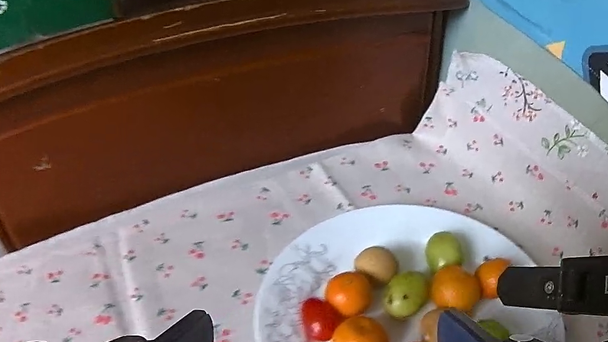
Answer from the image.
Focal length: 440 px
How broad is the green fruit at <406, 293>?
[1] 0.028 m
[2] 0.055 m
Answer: 1
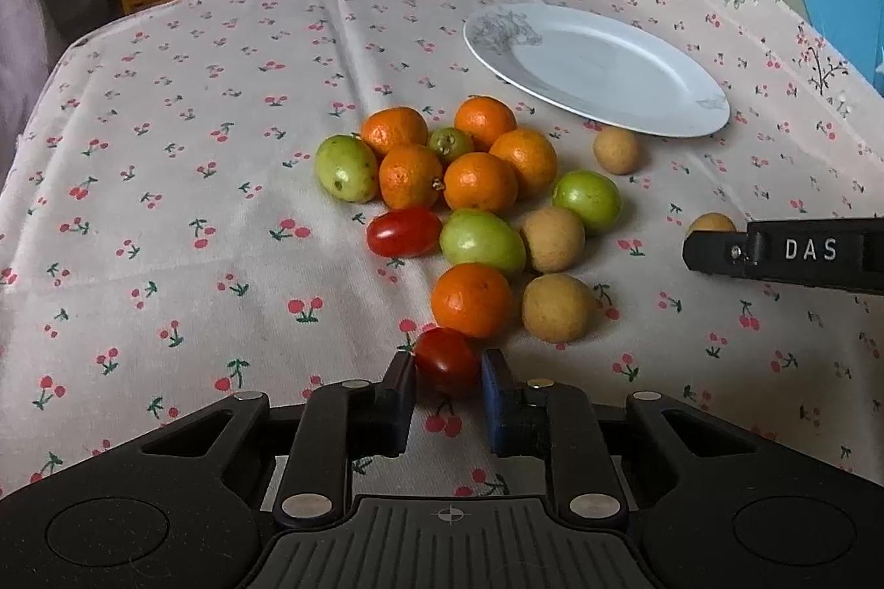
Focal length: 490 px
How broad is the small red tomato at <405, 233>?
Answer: 0.020 m
